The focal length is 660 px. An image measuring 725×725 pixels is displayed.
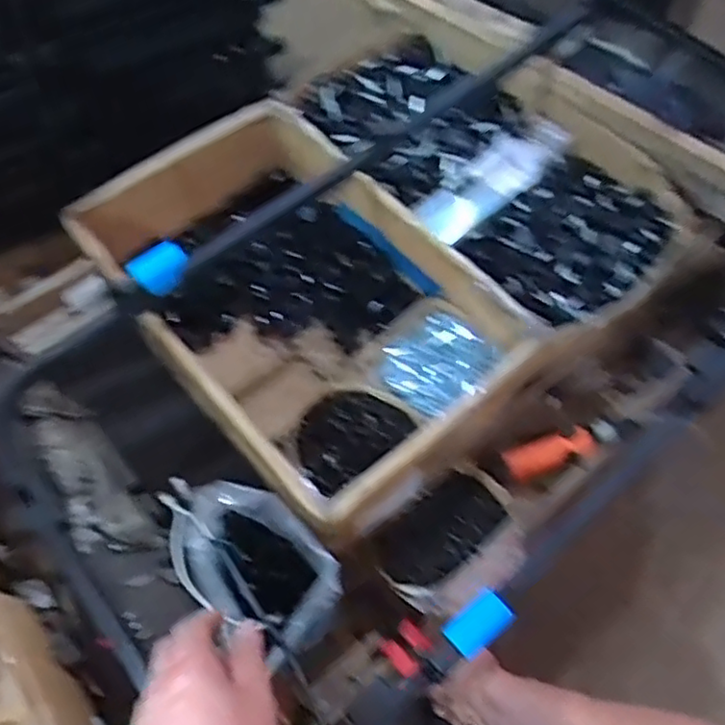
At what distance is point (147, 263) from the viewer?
0.711m

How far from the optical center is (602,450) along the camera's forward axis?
91.8 cm

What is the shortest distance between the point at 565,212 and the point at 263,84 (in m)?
1.076

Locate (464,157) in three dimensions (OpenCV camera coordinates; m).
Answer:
(0.165, -0.331, 1.066)

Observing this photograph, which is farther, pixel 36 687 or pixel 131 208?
pixel 131 208

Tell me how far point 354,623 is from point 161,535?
27.5cm

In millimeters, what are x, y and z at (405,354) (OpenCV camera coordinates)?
(57, -11, 881)

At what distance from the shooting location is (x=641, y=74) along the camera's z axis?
1.008m

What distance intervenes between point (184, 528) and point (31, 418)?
19.9 cm

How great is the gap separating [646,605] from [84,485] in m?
1.408

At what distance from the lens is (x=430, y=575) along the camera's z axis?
76.8 cm

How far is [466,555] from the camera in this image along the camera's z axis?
2.548 ft

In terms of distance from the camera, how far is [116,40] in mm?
1604

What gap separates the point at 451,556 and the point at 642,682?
1.229 meters

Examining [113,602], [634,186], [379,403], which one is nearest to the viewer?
[113,602]

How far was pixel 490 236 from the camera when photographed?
987 mm

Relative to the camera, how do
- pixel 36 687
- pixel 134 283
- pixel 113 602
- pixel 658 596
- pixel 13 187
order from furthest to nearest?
pixel 13 187 > pixel 658 596 > pixel 134 283 > pixel 113 602 > pixel 36 687

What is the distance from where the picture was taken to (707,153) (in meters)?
0.890

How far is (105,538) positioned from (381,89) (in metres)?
0.838

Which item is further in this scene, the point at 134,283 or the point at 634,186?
the point at 634,186

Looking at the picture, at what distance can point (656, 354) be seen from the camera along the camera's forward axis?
1.009 meters

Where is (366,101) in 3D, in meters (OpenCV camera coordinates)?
(0.007, -0.432, 1.096)
